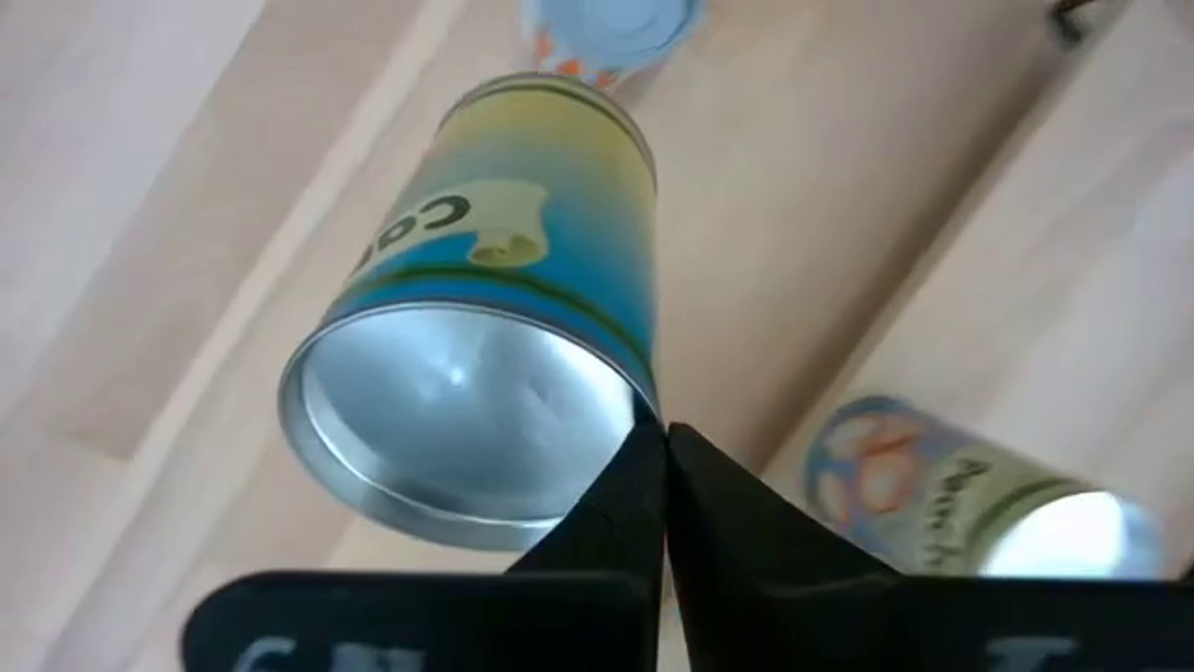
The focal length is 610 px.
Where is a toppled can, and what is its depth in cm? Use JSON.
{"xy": [467, 394], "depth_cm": 11.9}
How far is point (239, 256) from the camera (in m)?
0.253
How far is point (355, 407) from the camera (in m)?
0.116
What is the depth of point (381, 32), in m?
0.247
